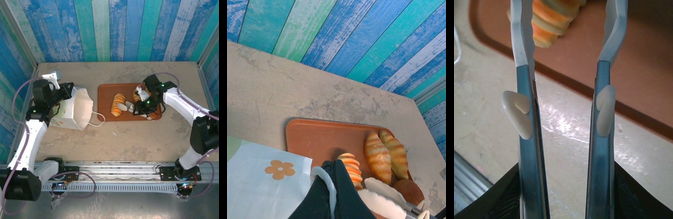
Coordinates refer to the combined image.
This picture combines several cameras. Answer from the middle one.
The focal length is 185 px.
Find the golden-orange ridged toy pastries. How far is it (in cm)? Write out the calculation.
Position in the image: (377, 155)
Edges: (366, 137), (390, 180)
Apparent size = √((390 − 366)² + (180 − 137)²) = 49 px
Real size ≈ 12.6 cm
Depth = focal length × real size ÷ apparent size = 185 × 12.6 ÷ 49 = 47.6 cm
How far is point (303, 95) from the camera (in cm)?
50.3
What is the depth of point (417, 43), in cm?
63.9
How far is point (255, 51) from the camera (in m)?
0.50
